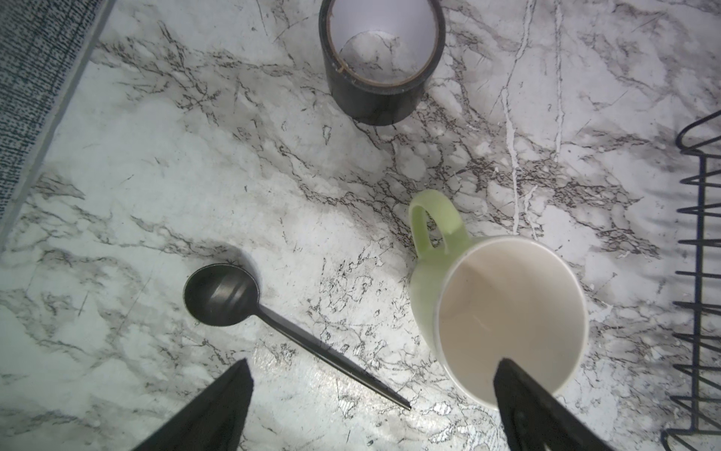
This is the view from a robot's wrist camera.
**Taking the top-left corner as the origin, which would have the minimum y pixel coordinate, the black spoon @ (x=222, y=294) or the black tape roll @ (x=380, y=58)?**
the black tape roll

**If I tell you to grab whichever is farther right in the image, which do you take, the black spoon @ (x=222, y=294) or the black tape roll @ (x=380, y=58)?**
the black tape roll

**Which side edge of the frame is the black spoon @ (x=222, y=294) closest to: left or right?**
left

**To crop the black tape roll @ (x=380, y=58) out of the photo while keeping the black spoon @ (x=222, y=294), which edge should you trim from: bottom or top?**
top

